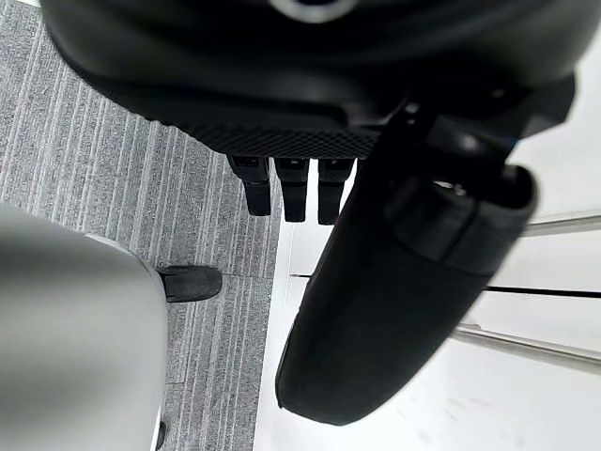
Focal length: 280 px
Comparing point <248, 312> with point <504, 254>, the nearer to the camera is point <504, 254>.
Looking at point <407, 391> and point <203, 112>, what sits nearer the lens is point <203, 112>.
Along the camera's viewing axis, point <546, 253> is 16 cm out.
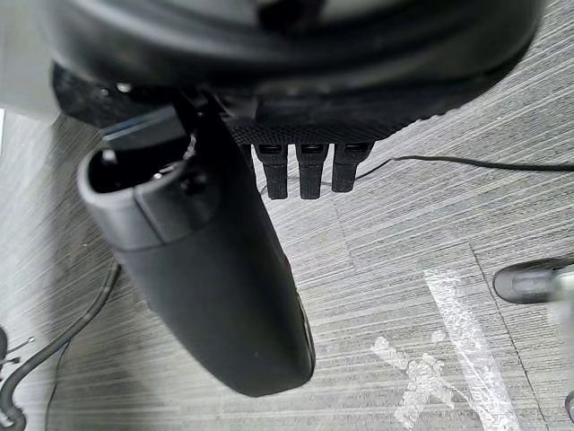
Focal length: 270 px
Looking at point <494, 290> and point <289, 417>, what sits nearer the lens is point <494, 290>.
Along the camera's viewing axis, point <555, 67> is 50 cm out.
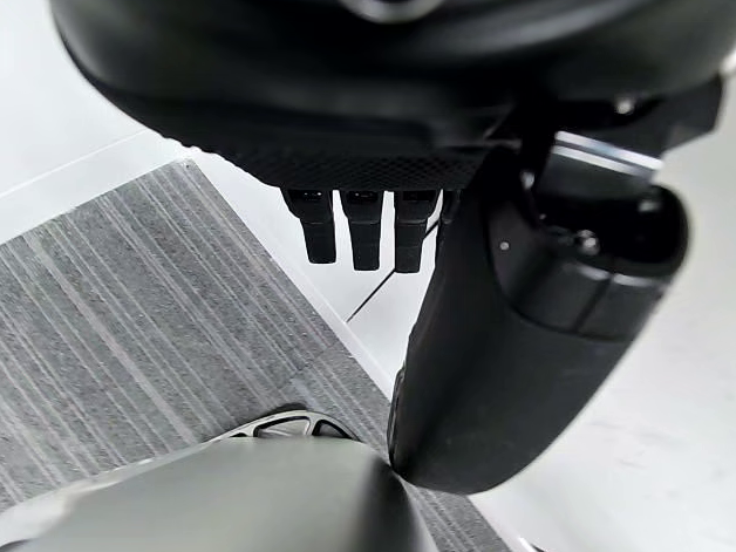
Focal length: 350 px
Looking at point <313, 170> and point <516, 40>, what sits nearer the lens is point <516, 40>.
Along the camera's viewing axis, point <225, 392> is 56 cm out.
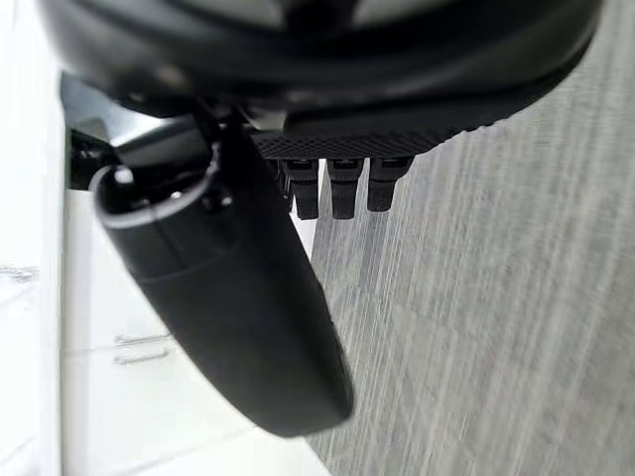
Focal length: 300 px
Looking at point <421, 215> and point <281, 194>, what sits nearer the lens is point <281, 194>.
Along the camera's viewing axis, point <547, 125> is 54 cm out.
